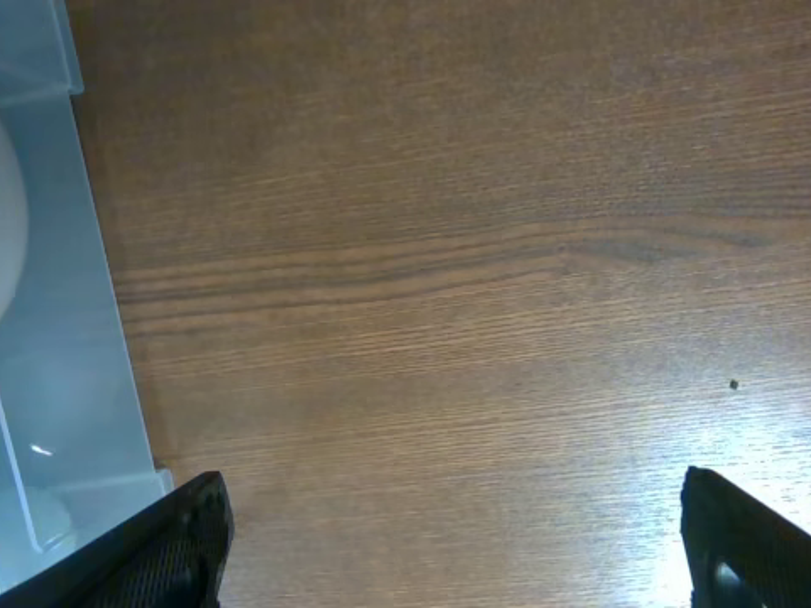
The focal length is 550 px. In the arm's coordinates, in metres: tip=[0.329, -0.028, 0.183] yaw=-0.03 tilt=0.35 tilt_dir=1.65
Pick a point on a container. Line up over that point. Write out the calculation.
Container: at (32, 472)
Where the gripper would land: (459, 339)
Error right in the image ≈ -0.237 m
Error up in the image ≈ -0.078 m
Image right, in the arm's axes = (cos(yaw), sin(yaw)) = (cos(-0.03), sin(-0.03)) = (1.000, -0.030)
Image up, in the arm's axes = (-sin(yaw), cos(yaw)) = (0.030, 1.000)
Move = error right * image right + error up * image up = -0.237 * (1.000, -0.030) + (-0.078) * (0.030, 1.000) = (-0.239, -0.071) m
Target = tip + move = (0.329, -0.028) + (-0.239, -0.071) = (0.090, -0.099) m
Distance to move = sqrt((-0.239)^2 + (-0.071)^2) = 0.249 m
Already lined up (within 0.02 m)? 0.249 >= 0.02, so no
